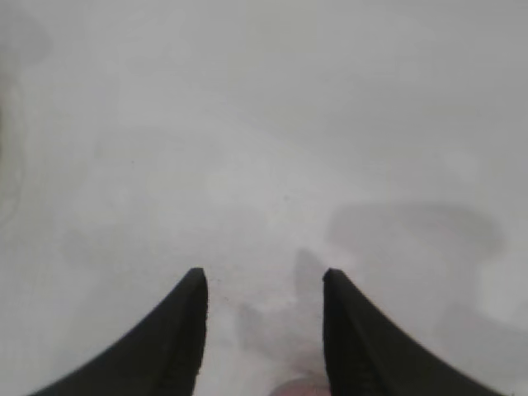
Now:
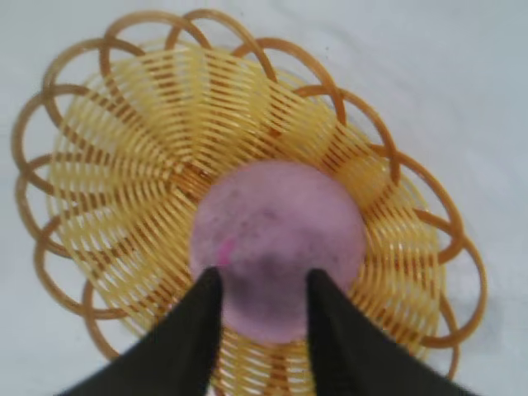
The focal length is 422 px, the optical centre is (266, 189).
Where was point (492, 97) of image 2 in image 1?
[270, 167]
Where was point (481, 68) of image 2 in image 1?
[259, 151]
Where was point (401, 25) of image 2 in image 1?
[207, 139]
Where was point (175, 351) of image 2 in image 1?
on the gripper
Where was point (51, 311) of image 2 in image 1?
out of view
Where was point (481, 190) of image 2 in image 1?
[276, 229]
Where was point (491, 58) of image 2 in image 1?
[263, 143]
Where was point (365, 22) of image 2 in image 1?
[186, 143]
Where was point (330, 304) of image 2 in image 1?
on the gripper
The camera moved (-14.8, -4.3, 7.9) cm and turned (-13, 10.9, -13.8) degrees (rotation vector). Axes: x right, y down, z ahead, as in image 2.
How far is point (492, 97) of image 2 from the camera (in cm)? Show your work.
In image 1: (270, 167)
Lens distortion: small
Without the rotation = (270, 167) rotated by (13, -10.9, 13.8) degrees = (205, 59)
Disparity in x = 205 − 492 = -287 px
Pixels from centre = 205 − 266 = -61 px
Depth = (focal length × move right − pixels from centre × move ahead) / disparity = (422 × (-14.8) − (-61) × 7.9) / (-287) = (-6245.6 − (-481.9)) / (-287) = -5763.7 / (-287) = 20.1 cm
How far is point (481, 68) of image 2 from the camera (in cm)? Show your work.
In image 1: (259, 151)
Lens distortion: small
Without the rotation = (259, 151) rotated by (13, -10.9, 13.8) degrees = (198, 39)
Disparity in x = 198 − 481 = -283 px
Pixels from centre = 198 − 266 = -68 px
Depth = (focal length × move right − pixels from centre × move ahead) / disparity = (422 × (-14.8) − (-68) × 7.9) / (-283) = (-6245.6 − (-537.2)) / (-283) = -5708.4 / (-283) = 20.2 cm
